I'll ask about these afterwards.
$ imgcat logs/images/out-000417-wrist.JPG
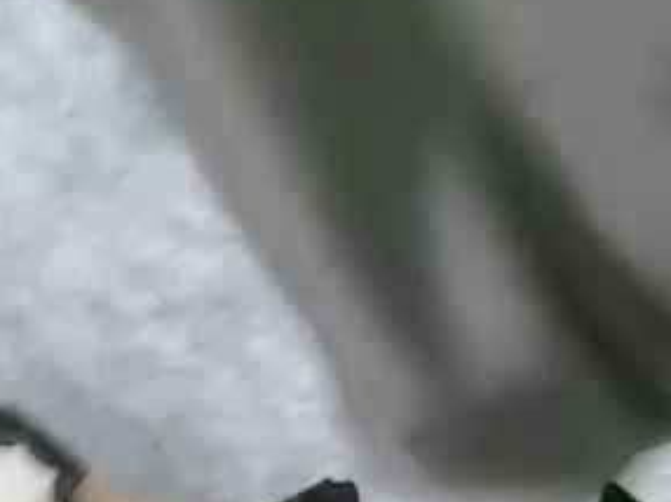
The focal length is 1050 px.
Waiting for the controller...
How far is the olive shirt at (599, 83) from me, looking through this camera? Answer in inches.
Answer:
about 4.5 inches
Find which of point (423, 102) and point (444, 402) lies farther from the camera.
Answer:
point (444, 402)
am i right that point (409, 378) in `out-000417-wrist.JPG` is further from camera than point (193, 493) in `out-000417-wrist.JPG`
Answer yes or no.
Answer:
no
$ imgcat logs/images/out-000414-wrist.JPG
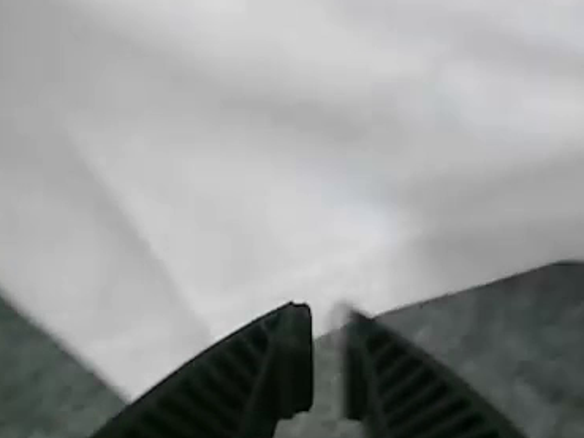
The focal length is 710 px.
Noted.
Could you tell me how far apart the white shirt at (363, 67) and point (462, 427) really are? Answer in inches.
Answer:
about 3.0 inches
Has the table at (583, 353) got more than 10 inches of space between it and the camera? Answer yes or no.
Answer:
no
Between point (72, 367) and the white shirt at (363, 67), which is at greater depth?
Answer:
point (72, 367)
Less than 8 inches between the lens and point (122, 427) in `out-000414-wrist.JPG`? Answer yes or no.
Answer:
yes
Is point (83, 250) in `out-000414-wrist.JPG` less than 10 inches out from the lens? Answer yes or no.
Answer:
yes
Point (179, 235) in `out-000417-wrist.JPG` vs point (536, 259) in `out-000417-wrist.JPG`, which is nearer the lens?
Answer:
point (536, 259) in `out-000417-wrist.JPG`
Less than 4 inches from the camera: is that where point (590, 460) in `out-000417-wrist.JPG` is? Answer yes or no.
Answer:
no
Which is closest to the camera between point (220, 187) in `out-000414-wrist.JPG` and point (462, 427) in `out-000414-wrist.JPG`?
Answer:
point (462, 427) in `out-000414-wrist.JPG`
